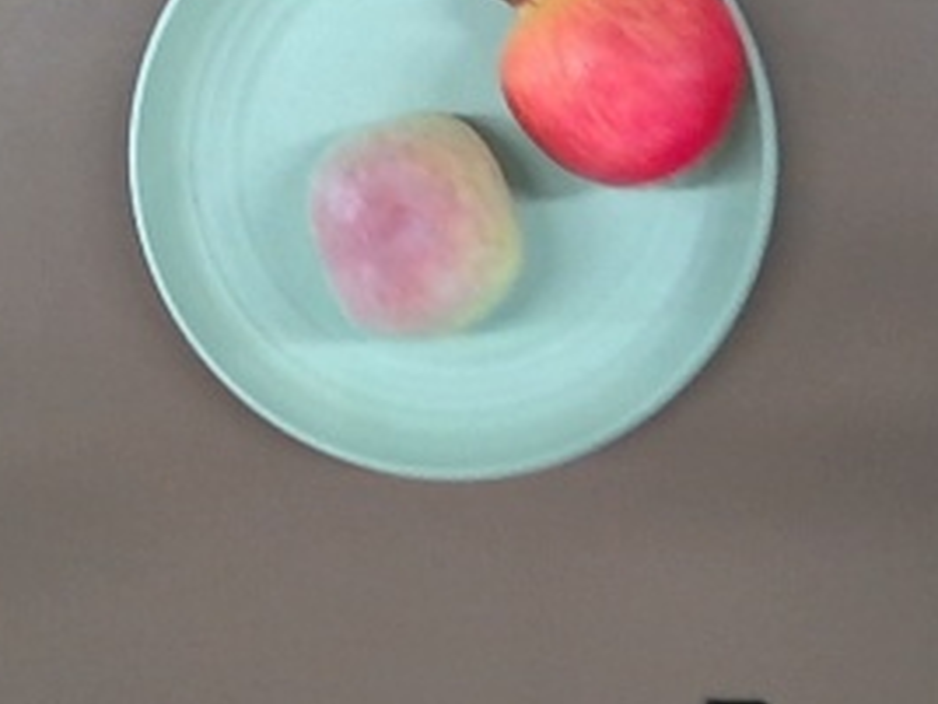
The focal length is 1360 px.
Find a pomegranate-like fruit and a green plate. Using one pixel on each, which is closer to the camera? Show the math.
Pomegranate-like fruit: at (624, 54), depth: about 41.4 cm
Green plate: at (337, 12), depth: about 49.1 cm
Compare the depths: 41.4 < 49.1
Closer: pomegranate-like fruit
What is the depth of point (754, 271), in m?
0.50
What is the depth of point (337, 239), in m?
0.45
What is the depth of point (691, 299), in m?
0.49
